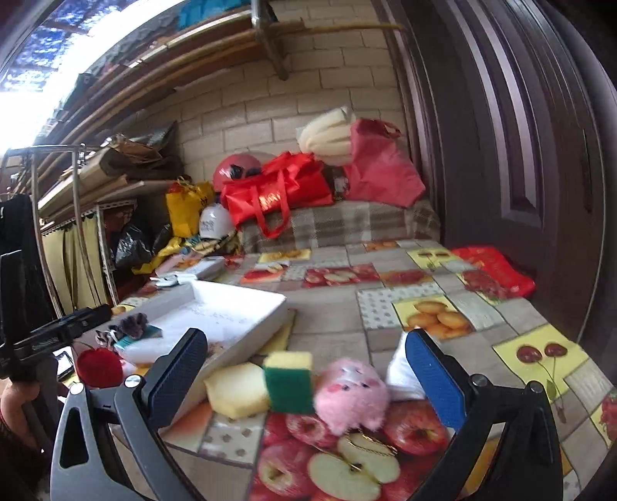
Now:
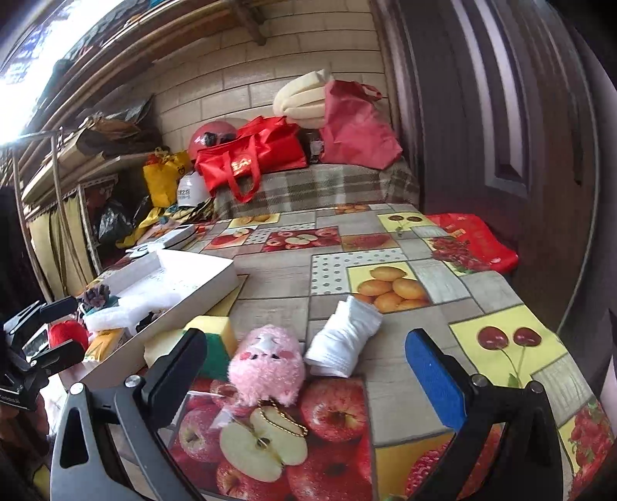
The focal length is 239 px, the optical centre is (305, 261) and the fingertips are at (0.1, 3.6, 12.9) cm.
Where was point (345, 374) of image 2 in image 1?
[422, 396]
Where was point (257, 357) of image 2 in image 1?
[349, 388]
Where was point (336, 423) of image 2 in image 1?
[420, 439]
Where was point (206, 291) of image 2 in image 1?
[264, 326]
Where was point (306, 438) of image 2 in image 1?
[396, 456]
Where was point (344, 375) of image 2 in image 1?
[421, 397]
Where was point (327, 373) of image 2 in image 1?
[406, 397]
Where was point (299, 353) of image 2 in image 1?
[382, 381]
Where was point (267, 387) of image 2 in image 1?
[361, 415]
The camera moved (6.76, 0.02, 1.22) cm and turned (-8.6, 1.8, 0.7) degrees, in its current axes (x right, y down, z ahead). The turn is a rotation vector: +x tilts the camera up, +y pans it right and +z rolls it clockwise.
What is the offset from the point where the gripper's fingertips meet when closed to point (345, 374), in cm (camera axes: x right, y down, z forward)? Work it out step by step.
Match in image 1: (422, 396)
Lens distortion: too large to triangulate
Depth ≈ 17.7 cm
Right of the camera ≈ 3.3 cm
Down from the camera ≈ 9.3 cm
From the fingertips = (right, down, depth) - fingertips = (3.3, 9.3, 17.7) - (0.1, 3.6, 12.9) = (3.2, 5.7, 4.8) cm
Between the fingers? no
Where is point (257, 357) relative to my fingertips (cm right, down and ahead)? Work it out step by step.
Match in image 1: (349, 388)
Lens distortion: too large to triangulate
Depth ≈ 16.9 cm
Right of the camera ≈ -3.7 cm
Down from the camera ≈ 7.3 cm
From the fingertips = (right, down, depth) - fingertips = (-3.7, 7.3, 16.9) - (0.1, 3.6, 12.9) = (-3.8, 3.7, 4.0) cm
Between the fingers? no
